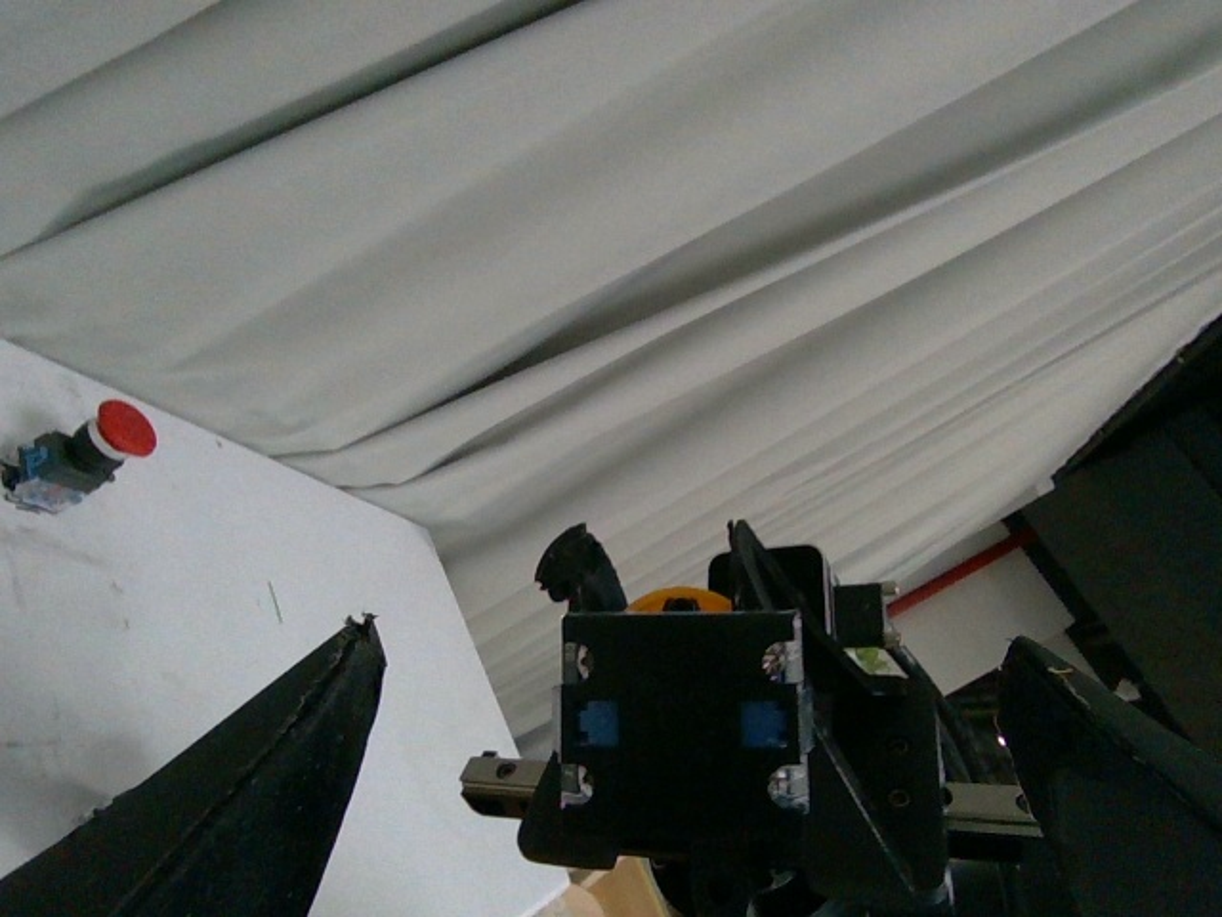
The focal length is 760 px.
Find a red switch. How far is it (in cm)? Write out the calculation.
Position in the image: (77, 449)
Edge pixels: (65, 434), (94, 490)
Apparent span = √((94 − 65)² + (490 − 434)²) = 63 px
Real span ≈ 3.5 cm
Depth = focal length × real span ÷ apparent span = 760 × 3.5 ÷ 63 = 42.2 cm
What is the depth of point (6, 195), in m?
0.390
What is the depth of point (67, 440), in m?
0.438
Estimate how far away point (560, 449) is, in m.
0.902
